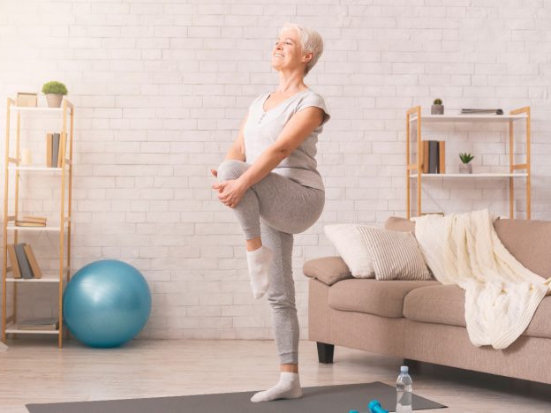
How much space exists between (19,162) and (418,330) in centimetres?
295

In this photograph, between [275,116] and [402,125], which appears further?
[402,125]

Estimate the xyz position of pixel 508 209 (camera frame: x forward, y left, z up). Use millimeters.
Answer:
(5492, -1635, -22)

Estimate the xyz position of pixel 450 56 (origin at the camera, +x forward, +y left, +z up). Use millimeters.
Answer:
(5484, -1230, 1050)

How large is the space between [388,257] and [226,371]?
1.06m

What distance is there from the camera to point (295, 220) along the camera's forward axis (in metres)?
3.11

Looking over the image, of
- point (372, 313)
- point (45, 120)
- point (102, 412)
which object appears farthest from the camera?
point (45, 120)

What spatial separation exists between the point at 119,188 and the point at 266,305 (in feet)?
4.21

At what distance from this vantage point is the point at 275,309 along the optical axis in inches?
127

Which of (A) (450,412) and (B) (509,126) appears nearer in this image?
(A) (450,412)

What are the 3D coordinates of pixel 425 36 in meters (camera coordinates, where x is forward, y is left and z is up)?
(5.48, -1.05, 1.19)

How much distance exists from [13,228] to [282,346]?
7.97 feet

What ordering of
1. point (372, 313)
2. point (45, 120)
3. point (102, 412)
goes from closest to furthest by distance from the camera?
point (102, 412)
point (372, 313)
point (45, 120)

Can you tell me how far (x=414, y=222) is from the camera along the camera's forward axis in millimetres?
4672

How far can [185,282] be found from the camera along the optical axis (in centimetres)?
536

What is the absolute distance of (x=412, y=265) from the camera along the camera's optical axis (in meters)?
4.26

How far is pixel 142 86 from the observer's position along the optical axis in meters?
5.37

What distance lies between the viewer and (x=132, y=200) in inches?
210

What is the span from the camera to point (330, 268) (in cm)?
427

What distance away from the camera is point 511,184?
215 inches

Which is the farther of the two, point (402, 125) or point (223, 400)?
point (402, 125)

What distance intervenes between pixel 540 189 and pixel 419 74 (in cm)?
118

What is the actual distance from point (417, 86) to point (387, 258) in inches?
67.6
